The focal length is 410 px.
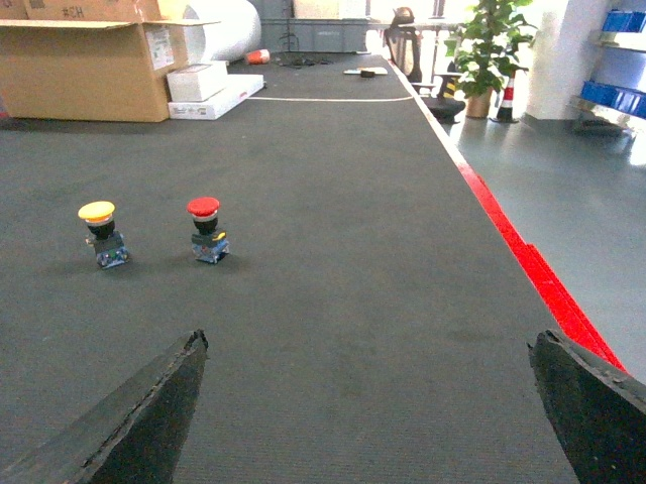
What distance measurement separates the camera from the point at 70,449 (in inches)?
2.48

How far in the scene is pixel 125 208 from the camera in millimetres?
669

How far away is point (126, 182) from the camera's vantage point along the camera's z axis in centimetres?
77.0

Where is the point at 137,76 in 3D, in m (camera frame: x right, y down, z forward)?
(-0.506, -0.465, 1.070)

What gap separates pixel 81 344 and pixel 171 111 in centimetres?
93.4

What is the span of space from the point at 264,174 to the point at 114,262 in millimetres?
370

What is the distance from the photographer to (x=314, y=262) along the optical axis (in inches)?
20.88

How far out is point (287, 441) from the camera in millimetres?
314

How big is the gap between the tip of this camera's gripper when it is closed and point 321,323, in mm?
332

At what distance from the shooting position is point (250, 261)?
529 mm

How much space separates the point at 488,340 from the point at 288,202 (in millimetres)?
410

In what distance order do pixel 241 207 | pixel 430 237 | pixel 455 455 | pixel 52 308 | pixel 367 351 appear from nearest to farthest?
pixel 455 455 < pixel 367 351 < pixel 52 308 < pixel 430 237 < pixel 241 207

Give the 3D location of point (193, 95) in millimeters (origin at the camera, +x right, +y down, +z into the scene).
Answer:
(-384, -443, 1146)

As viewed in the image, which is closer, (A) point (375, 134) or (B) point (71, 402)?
(B) point (71, 402)

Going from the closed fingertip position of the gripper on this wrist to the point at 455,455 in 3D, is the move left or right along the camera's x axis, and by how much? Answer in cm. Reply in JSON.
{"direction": "right", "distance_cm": 8.7}

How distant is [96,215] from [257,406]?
12.04 inches

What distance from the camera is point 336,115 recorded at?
48.01 inches

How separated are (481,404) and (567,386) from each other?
28.7cm

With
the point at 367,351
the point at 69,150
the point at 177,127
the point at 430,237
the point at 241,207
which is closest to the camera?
the point at 367,351

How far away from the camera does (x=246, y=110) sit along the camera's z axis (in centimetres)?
126.6

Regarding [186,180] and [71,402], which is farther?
[186,180]

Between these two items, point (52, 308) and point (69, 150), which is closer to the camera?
point (52, 308)

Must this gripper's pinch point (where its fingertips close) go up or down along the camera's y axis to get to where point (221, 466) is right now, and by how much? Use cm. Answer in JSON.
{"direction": "down", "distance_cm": 13.6}

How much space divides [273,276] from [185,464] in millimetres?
241

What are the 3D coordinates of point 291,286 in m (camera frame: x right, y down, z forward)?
(-0.045, 0.043, 0.482)

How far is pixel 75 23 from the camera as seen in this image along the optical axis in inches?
37.63

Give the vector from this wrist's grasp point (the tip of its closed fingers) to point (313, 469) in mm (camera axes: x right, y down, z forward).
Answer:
(-20, 137, 194)
